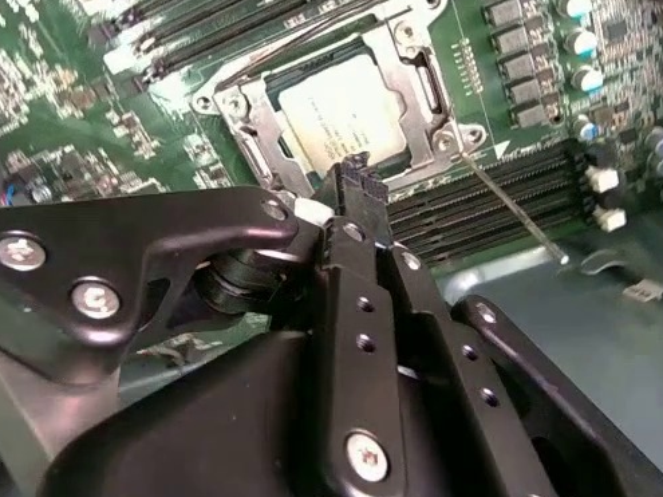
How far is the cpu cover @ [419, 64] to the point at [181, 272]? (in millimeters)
138 millimeters.

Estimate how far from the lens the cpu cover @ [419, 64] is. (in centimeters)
19.8 centimeters.

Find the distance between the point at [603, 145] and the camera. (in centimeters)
20.6 centimeters.

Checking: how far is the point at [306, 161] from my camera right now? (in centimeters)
21.3 centimeters.

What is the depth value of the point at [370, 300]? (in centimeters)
9.9 centimeters.

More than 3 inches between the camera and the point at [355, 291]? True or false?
True.

